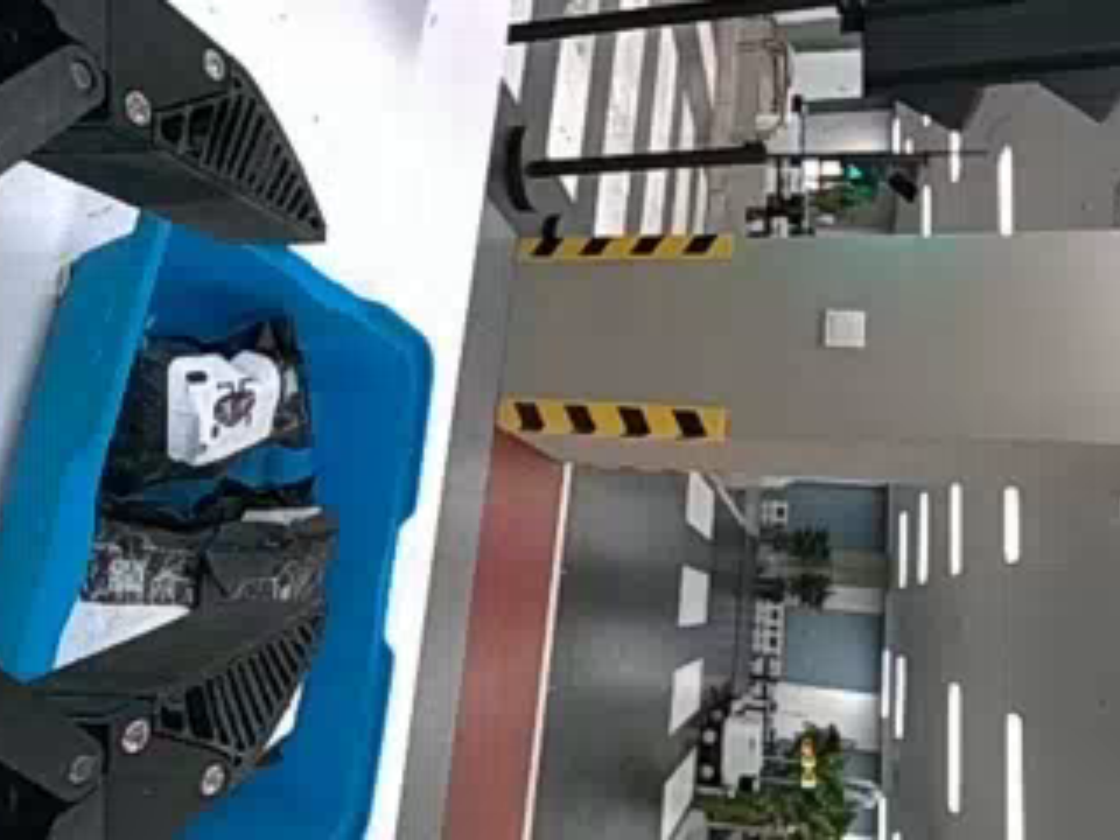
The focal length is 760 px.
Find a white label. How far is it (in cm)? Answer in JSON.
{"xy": [225, 393], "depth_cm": 36.2}
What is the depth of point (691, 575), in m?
7.462
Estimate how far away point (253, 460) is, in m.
0.477
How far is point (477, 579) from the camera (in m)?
2.691
